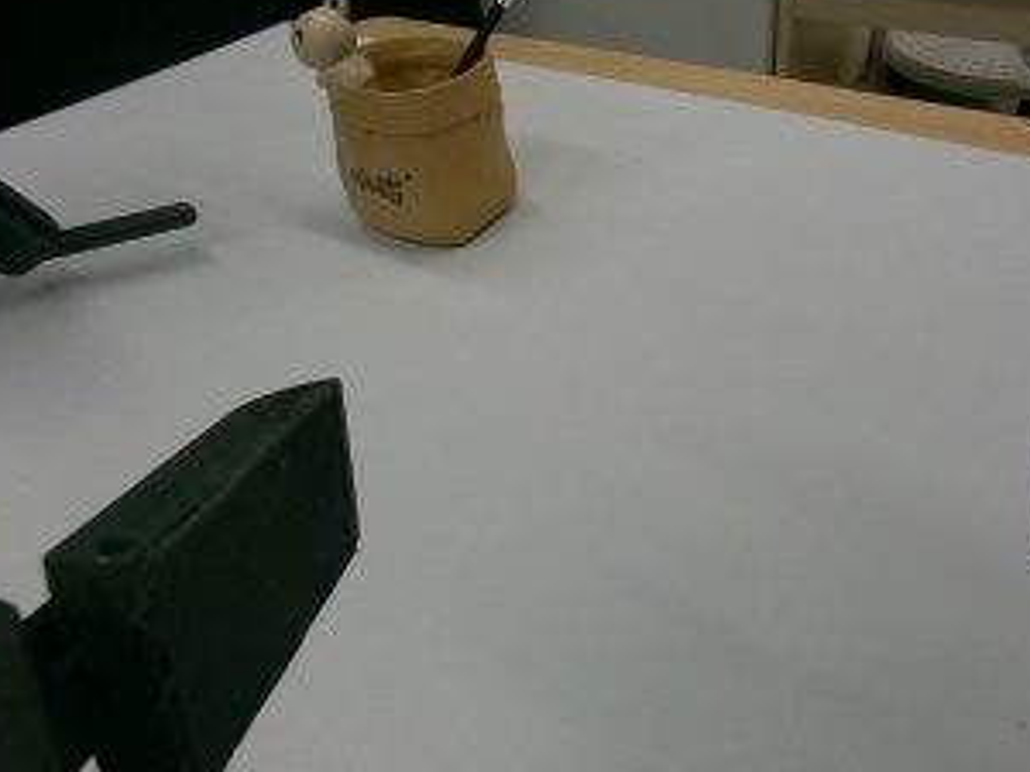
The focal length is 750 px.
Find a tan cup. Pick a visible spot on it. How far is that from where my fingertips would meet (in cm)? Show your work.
Where the fingertips would meet: at (685, 403), depth ≈ 11.2 cm
Tan cup: at (424, 159), depth ≈ 32.5 cm
Ahead = object depth - fingertip depth = 32.5 - 11.2 = 21.3 cm
Right of the fingertips ≈ -9.7 cm
Down from the fingertips ≈ -9.4 cm
Total distance = √(ahead² + right² + down²) = √(21.3² + (-9.7)² + (-9.4)²) = 25.2 cm
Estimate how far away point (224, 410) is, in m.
0.28
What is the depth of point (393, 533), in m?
0.23
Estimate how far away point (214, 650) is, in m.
0.06
